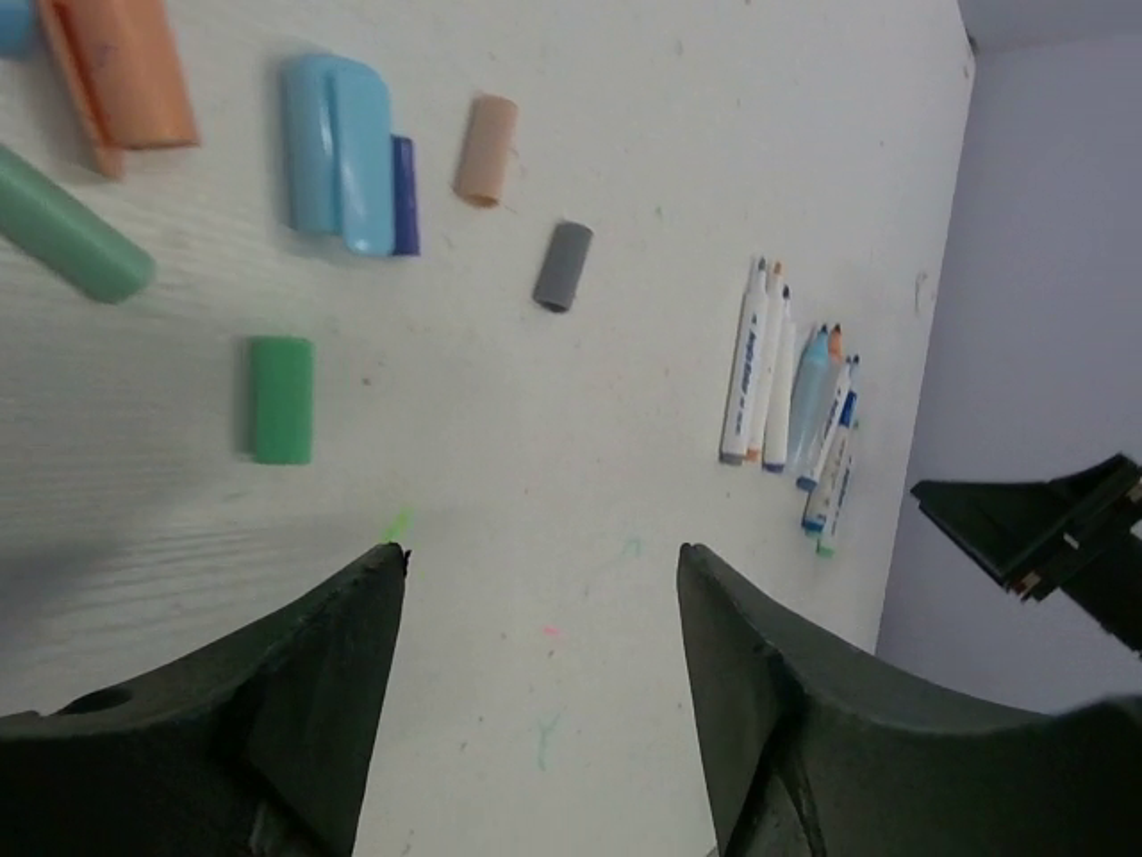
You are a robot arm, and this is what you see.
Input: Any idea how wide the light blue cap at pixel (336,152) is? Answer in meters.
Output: 0.024 meters
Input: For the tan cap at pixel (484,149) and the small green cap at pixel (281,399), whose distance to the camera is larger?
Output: I'd go with the tan cap.
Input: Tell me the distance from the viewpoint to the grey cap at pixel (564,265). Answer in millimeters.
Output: Its depth is about 239 millimeters.
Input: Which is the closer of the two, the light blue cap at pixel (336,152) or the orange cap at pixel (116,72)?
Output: That's the orange cap.
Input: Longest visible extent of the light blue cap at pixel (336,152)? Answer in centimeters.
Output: Around 4.0 centimeters, longest side.
